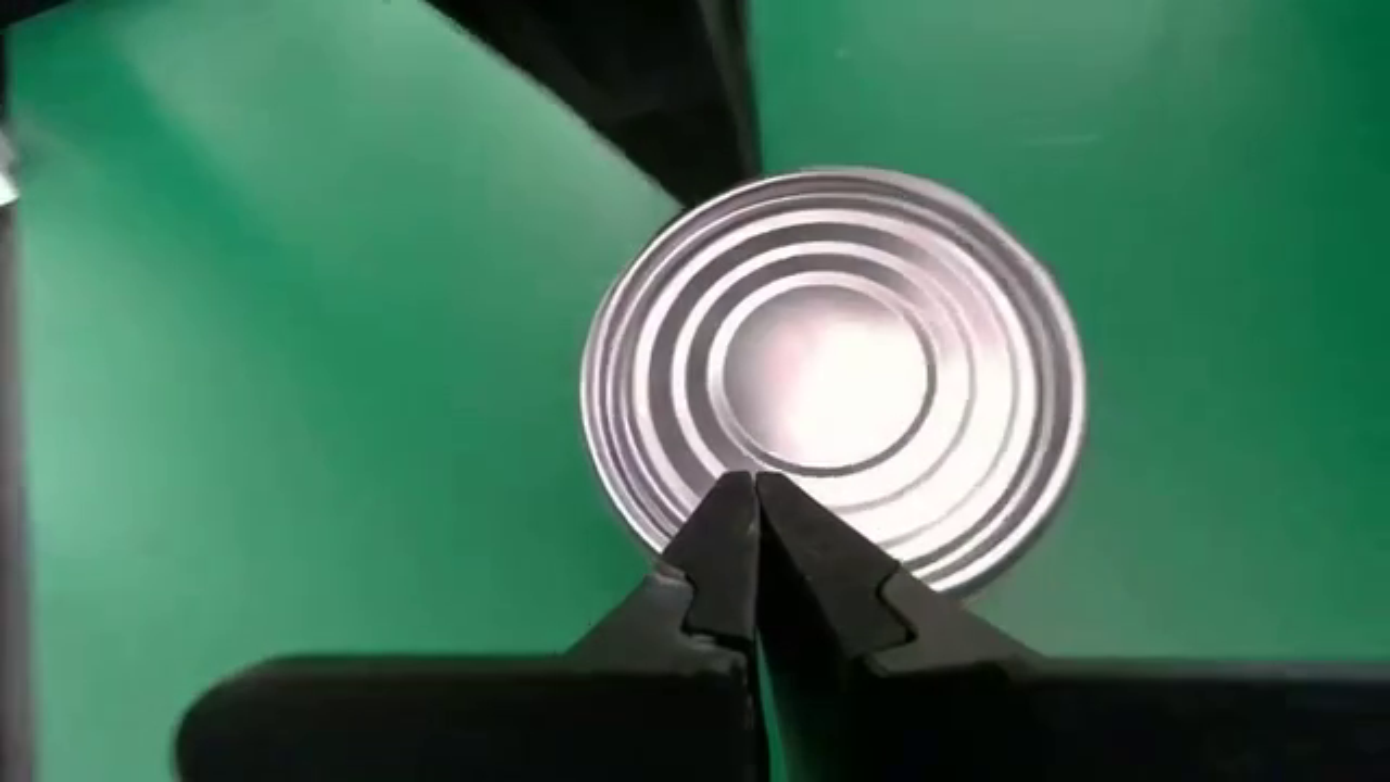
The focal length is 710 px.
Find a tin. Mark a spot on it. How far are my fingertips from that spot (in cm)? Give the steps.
Where the fingertips would meet: at (761, 513), depth ≈ 10.9 cm
Tin: at (832, 346), depth ≈ 11.6 cm
Forward = object depth - fingertip depth = 11.6 - 10.9 = 0.7 cm
Right of the fingertips ≈ 1.2 cm
Down from the fingertips ≈ -2.6 cm
Distance = sqrt(forward^2 + right^2 + down^2) = sqrt(0.7^2 + 1.2^2 + (-2.6)^2) = 2.9 cm
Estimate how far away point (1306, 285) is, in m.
0.147
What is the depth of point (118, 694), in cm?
14.2
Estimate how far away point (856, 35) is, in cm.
20.0
